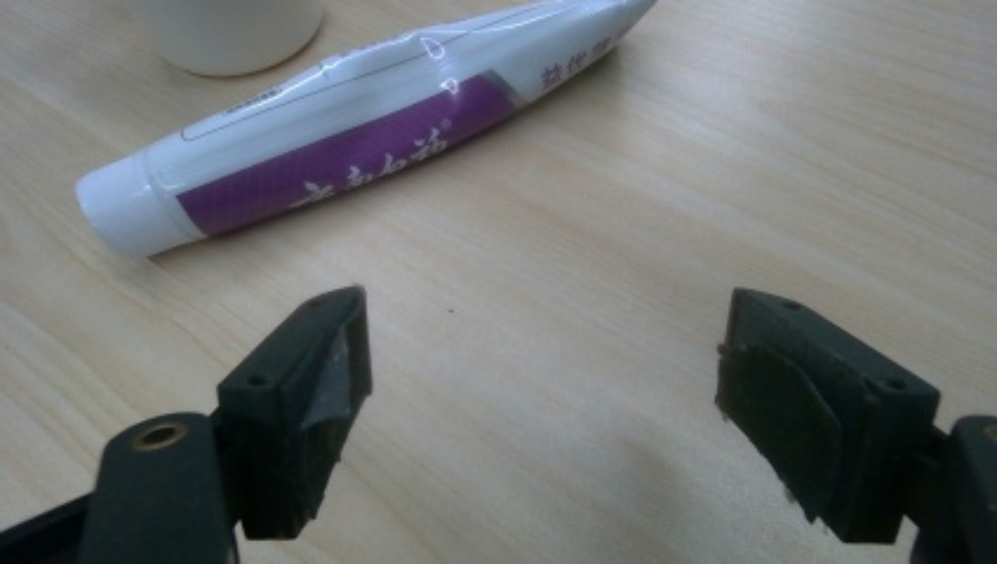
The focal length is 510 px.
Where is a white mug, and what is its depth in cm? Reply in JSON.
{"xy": [229, 24], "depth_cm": 18.7}
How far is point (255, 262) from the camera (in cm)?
16.2
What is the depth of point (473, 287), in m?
0.156
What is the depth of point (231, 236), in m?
0.167
